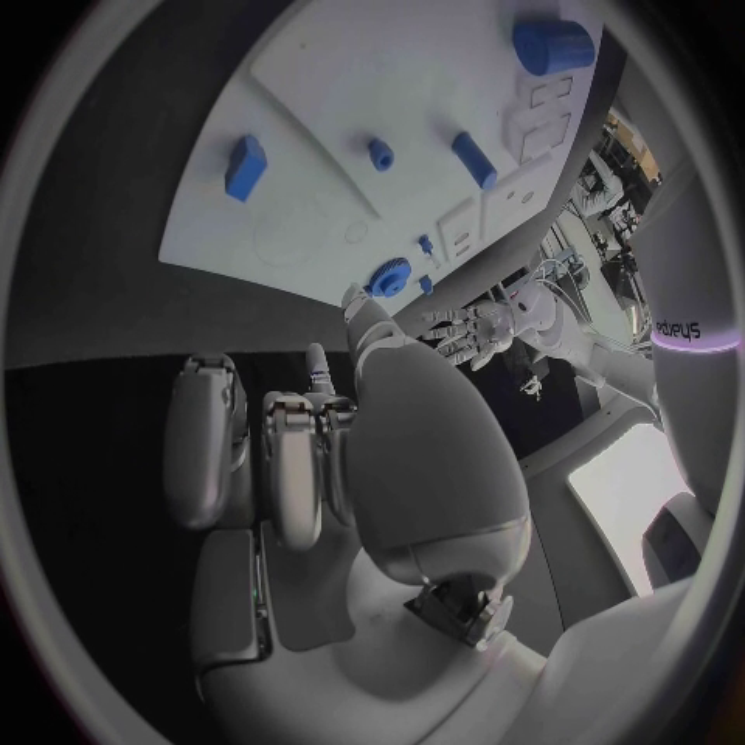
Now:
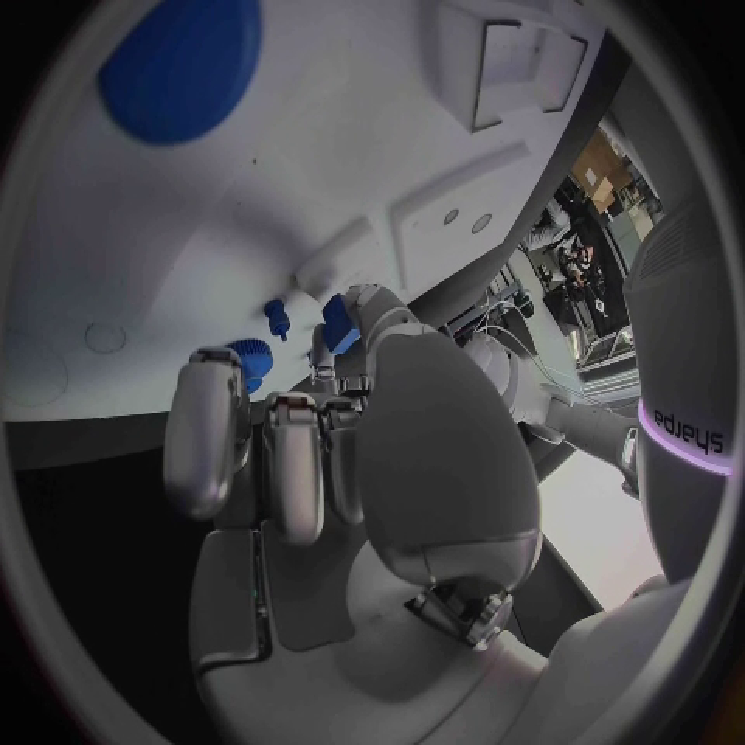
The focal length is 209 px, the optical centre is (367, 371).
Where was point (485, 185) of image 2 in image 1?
[527, 178]
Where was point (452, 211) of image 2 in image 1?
[511, 192]
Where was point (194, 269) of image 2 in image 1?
[409, 210]
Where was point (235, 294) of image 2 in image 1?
[412, 227]
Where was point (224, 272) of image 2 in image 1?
[415, 214]
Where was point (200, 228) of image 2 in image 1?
[423, 194]
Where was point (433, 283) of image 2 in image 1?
[498, 237]
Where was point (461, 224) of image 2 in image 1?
[516, 198]
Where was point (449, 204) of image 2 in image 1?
[509, 190]
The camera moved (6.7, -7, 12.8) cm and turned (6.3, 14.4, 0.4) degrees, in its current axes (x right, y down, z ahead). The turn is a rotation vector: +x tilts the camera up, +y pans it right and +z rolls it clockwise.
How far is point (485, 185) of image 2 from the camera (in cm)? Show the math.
In image 1: (527, 178)
Lens distortion: too large to triangulate
Depth by eye ≈ 10.8 cm
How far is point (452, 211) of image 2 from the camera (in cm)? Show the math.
In image 1: (511, 192)
Lens distortion: too large to triangulate
Depth by eye ≈ 12.1 cm
